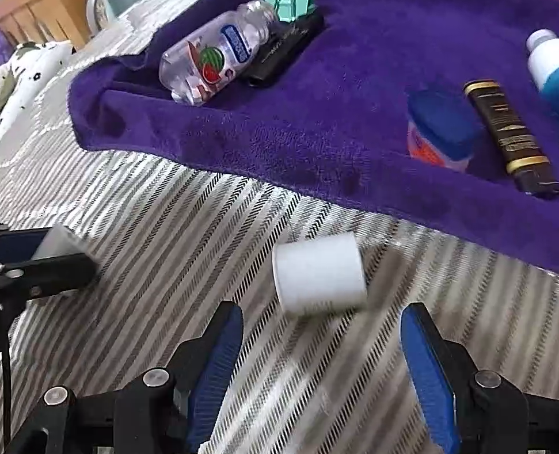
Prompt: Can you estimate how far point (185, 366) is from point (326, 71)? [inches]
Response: 7.4 in

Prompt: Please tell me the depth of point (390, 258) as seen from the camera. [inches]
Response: 5.7 in

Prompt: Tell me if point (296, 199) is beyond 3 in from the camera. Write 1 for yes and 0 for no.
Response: 1

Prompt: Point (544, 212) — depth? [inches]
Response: 3.9 in

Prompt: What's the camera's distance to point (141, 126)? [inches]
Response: 7.8 in

